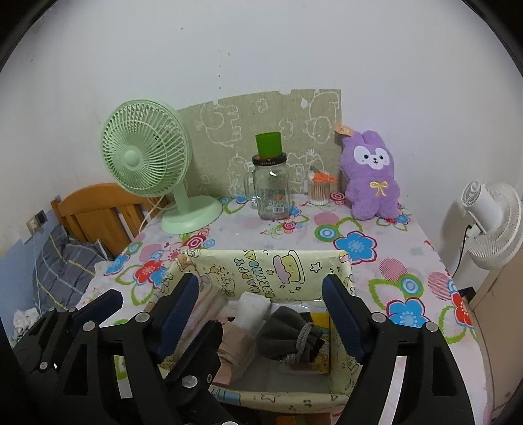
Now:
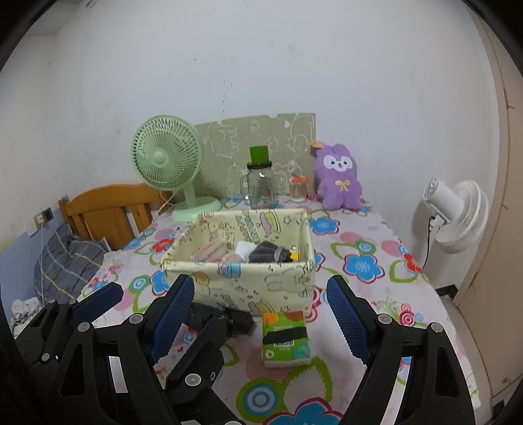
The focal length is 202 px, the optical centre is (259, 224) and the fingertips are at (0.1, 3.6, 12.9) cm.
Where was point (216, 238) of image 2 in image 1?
[209, 283]
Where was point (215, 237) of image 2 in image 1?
[207, 281]
